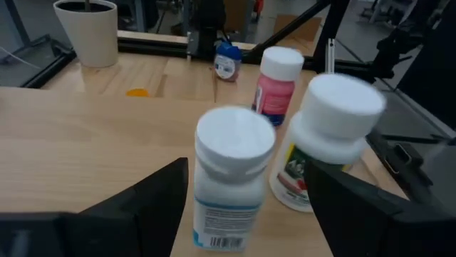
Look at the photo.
Operator: Range to the white bottle at pixel (338, 116)?
A: 12.9 centimeters B: 6.1 centimeters C: 8.9 centimeters
Robot: A
Operator: From the jaws, how far left or right is the white bottle at pixel (338, 116)?
A: right 5.1 centimeters B: left 5.1 centimeters
Robot: A
Operator: In the camera's picture, would you move the gripper up or down to point at the white bottle at pixel (338, 116)?
A: down B: up
Robot: B
